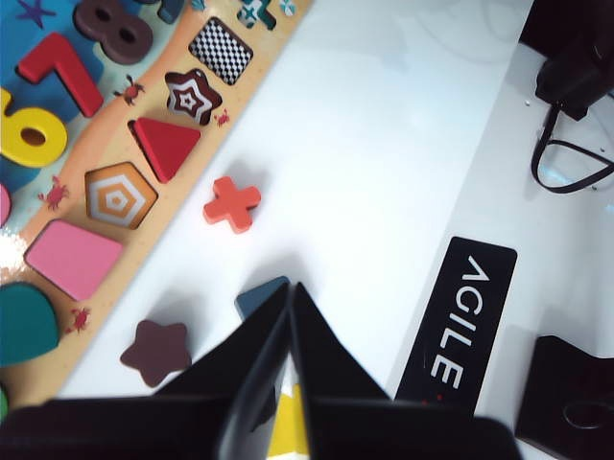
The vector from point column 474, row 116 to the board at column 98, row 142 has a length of 299 mm.
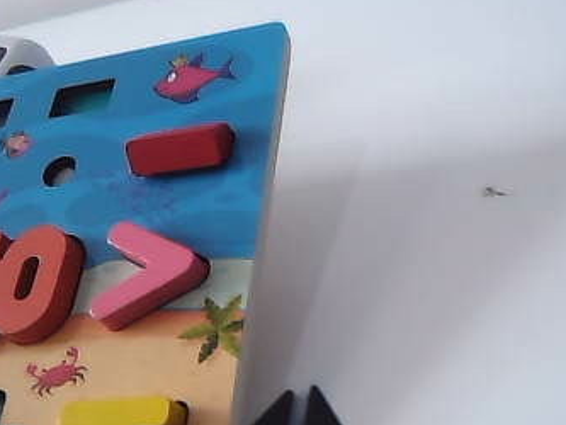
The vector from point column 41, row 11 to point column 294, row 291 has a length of 445 mm.
